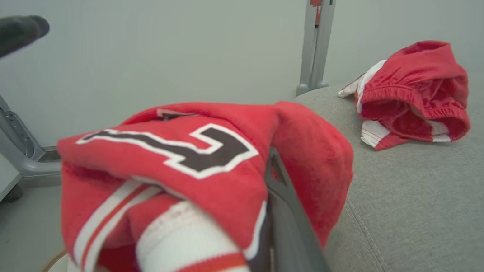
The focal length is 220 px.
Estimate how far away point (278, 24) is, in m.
0.611
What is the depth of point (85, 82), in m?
0.647
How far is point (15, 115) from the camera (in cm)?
67.6
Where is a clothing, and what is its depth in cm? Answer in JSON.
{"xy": [410, 92], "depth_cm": 24.1}
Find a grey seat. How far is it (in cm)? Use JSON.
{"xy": [436, 233], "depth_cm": 19.4}
